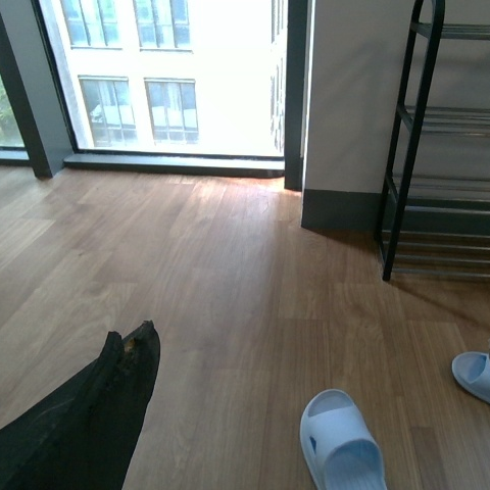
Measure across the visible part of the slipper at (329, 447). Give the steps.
Physical size ≈ 10.0 cm
Endpoints: (304, 456), (370, 434)
Apparent size = √((370 − 304)² + (456 − 434)²) = 70 px
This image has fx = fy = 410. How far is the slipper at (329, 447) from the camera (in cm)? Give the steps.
Depth = focal length × physical size / apparent size = 410 × 10.0 / 70 = 58.6 cm
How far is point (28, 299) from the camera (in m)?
0.894
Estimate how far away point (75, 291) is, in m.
0.916
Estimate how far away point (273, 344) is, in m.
0.778
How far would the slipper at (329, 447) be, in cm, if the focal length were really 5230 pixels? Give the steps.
Depth = focal length × physical size / apparent size = 5230 × 10.0 / 70 = 747.1 cm
